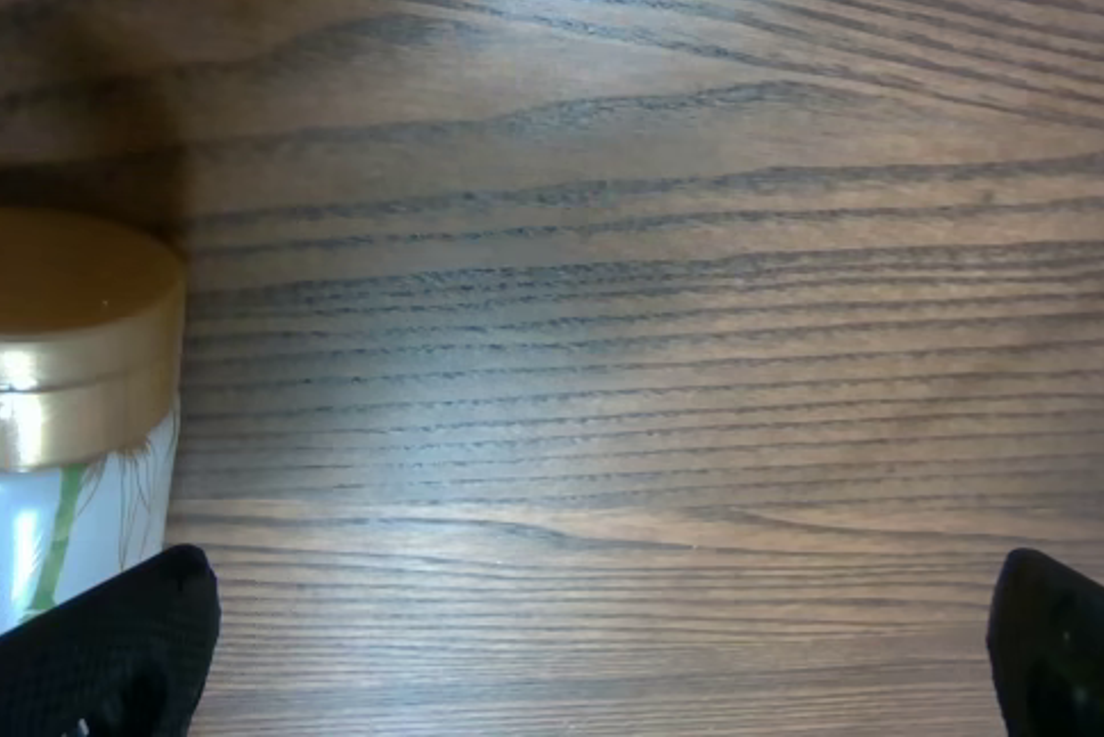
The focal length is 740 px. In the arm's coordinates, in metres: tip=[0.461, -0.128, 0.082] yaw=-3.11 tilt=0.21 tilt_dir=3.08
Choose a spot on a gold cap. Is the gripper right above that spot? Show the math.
Gold cap: pixel (19, 300)
Going straight down, the gripper lands at: (510, 301)
Offset right in the image ~ -0.080 m
Offset up in the image ~ 0.025 m
Image right, in the arm's axes = (cos(yaw), sin(yaw)) = (cos(-3.11), sin(-3.11)) = (-1.000, -0.032)
Image up, in the arm's axes = (-sin(yaw), cos(yaw)) = (0.032, -1.000)
Move = offset right * image right + offset up * image up = -0.080 * (-1.000, -0.032) + 0.025 * (0.032, -1.000) = (0.081, -0.022) m
New position = tip + move = (0.461, -0.128) + (0.081, -0.022) = (0.542, -0.150) m
Distance to move = sqrt(0.081**2 + (-0.022)**2) = 0.084 m
Lined up (within 0.02 m)? 0.084 >= 0.02, so no
